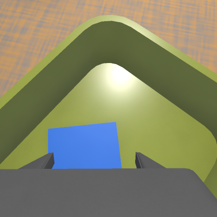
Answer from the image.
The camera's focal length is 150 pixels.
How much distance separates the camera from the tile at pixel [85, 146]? 15.5 centimeters, roughly.
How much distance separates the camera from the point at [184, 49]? 19.8 centimeters, roughly.
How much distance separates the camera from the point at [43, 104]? 14.5 centimeters, roughly.
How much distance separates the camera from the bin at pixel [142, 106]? 17.2 centimeters, roughly.
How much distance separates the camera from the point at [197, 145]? 16.1 centimeters, roughly.
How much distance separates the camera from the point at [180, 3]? 22.0 centimeters, roughly.
